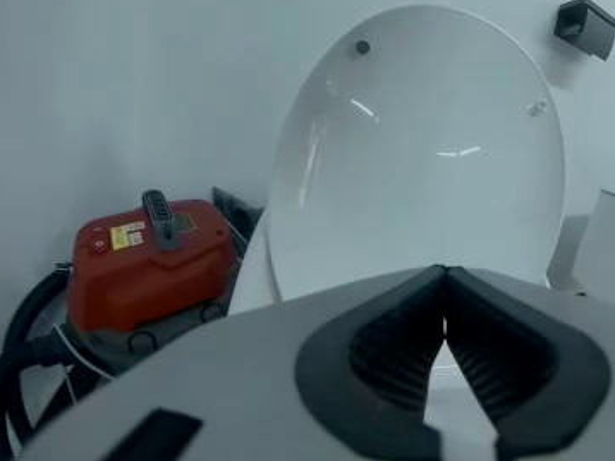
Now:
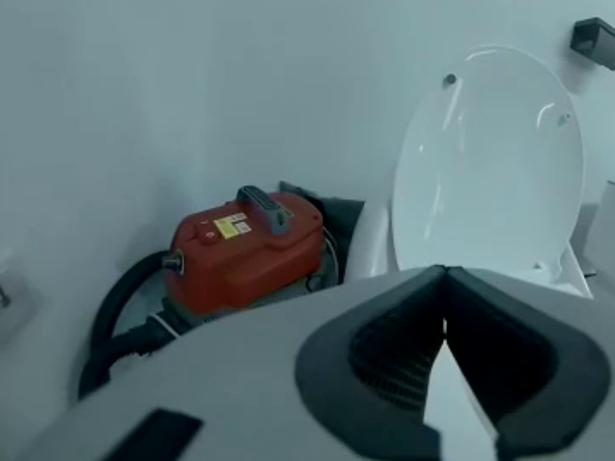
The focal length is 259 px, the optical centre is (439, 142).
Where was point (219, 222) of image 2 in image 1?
[115, 231]
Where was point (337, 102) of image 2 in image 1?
[273, 95]
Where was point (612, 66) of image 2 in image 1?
[603, 55]
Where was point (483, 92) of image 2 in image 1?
[415, 66]
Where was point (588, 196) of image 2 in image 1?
[574, 207]
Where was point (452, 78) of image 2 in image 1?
[365, 46]
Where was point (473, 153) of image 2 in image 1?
[398, 154]
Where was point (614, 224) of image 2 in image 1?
[608, 240]
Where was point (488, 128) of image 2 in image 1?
[423, 117]
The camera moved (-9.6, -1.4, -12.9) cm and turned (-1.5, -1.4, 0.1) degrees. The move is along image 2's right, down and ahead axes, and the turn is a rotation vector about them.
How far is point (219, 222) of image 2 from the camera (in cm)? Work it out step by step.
Match in image 1: (115, 231)
Lens distortion: too large to triangulate
Estimated depth ≈ 36.4 cm
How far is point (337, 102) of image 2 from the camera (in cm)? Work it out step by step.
Match in image 1: (273, 95)
Lens distortion: too large to triangulate
Estimated depth ≈ 67.2 cm
